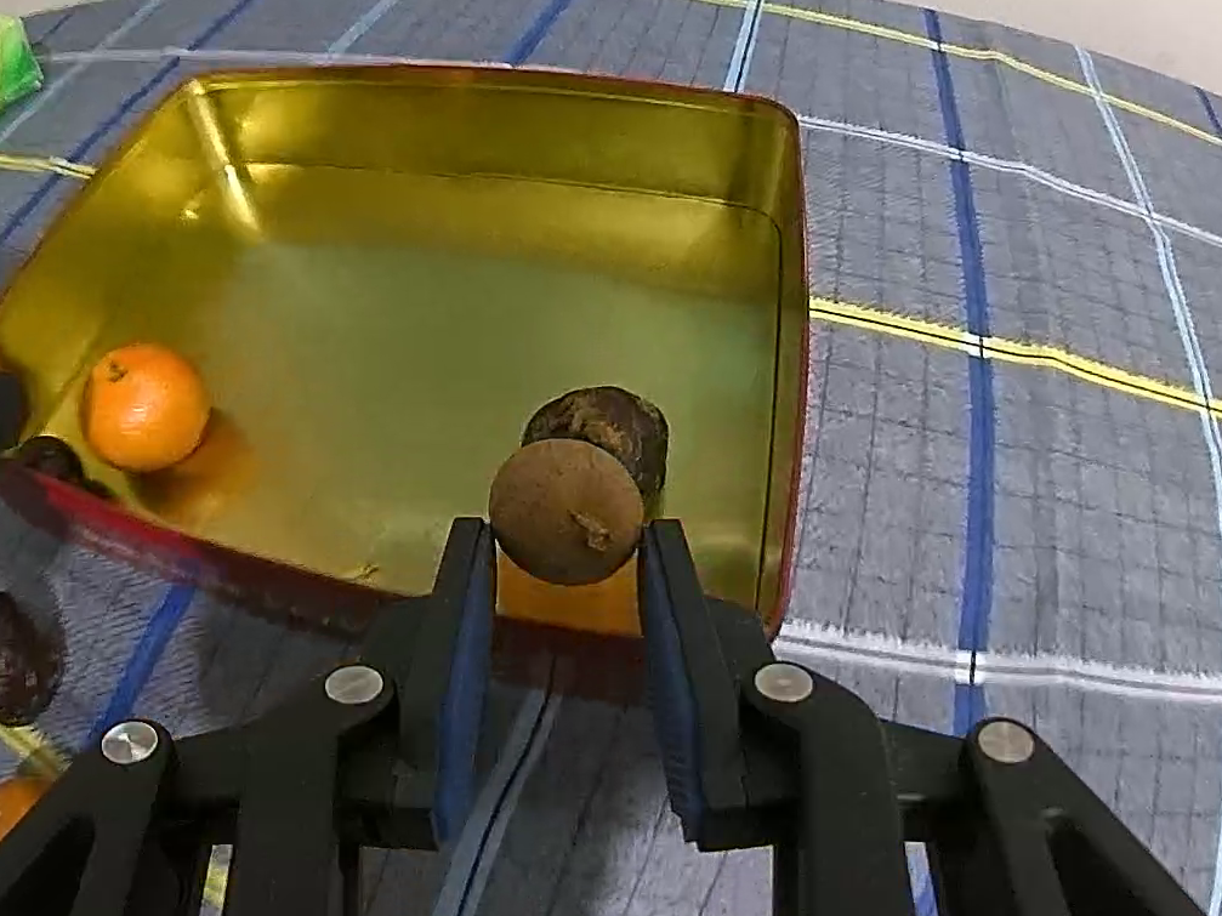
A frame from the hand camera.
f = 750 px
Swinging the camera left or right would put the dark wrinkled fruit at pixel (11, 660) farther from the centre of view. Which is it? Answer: Right.
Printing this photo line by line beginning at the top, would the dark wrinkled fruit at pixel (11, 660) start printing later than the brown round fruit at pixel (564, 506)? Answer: Yes.
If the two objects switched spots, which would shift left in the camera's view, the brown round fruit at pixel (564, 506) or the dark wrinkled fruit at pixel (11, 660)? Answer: The brown round fruit.
